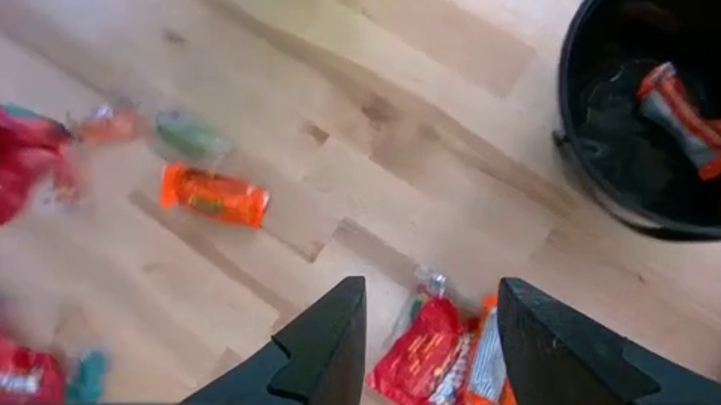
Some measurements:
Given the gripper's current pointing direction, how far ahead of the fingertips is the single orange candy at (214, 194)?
about 243mm
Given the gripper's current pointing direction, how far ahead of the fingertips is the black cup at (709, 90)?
about 239mm
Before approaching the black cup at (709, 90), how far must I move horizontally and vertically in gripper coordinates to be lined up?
198mm to the right, 24mm up
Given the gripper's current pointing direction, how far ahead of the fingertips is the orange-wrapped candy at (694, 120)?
about 213mm
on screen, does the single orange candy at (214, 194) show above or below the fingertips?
above
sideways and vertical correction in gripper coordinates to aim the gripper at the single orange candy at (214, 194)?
145mm to the left, 50mm down
